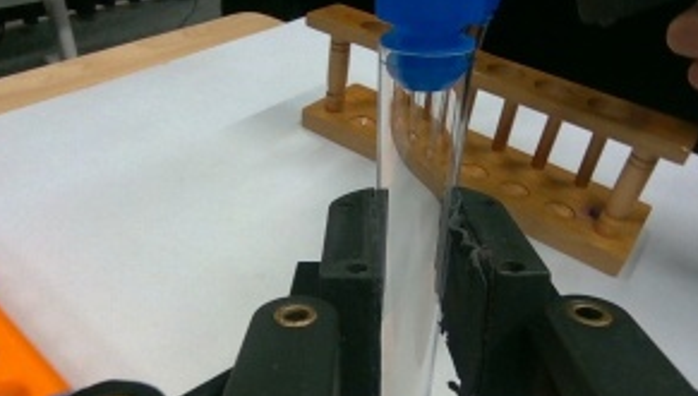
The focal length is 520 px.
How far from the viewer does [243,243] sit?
0.292 m

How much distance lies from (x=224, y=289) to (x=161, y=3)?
238.4 cm

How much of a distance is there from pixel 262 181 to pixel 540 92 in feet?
0.579

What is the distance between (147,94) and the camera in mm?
417

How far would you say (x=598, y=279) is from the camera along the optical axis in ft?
0.959

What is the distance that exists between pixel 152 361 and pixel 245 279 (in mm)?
61

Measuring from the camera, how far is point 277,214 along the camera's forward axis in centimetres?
31.5

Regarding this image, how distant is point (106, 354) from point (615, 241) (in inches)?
10.80

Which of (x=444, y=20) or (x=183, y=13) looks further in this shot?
(x=183, y=13)

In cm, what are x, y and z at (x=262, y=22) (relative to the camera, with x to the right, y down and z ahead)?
(-10.1, -20.5, 62.0)

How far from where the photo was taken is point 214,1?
2.419 meters

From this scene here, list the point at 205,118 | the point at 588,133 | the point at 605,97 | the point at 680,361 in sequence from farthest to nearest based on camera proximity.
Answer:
the point at 588,133, the point at 205,118, the point at 605,97, the point at 680,361

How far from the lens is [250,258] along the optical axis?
0.283 m

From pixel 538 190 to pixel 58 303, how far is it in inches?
10.98

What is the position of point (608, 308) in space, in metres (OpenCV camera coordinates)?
(0.036, 0.015, 0.071)

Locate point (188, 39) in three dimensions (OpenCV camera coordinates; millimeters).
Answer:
(-170, -167, 561)

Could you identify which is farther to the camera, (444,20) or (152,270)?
(152,270)

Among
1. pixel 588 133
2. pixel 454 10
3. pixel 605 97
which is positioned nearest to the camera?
pixel 454 10

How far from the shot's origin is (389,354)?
90mm

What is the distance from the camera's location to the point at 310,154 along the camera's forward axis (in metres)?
0.368

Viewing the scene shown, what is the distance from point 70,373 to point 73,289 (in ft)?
0.164

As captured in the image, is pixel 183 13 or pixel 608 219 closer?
pixel 608 219

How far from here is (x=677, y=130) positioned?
0.858 feet
